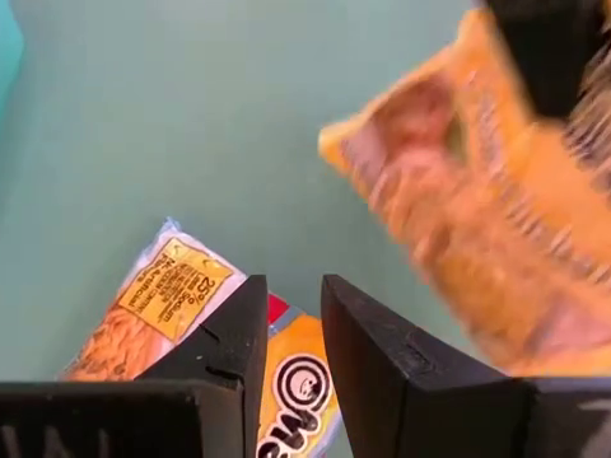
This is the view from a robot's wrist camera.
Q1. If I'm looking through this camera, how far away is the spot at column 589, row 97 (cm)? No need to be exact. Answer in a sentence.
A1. Measured from the camera, the spot at column 589, row 97 is 13 cm away.

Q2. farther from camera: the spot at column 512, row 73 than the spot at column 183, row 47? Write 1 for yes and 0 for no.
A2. 0

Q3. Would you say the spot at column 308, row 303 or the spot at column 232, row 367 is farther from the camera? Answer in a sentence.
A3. In terms of distance to the camera, between the spot at column 308, row 303 and the spot at column 232, row 367 the larger belongs to the spot at column 308, row 303.

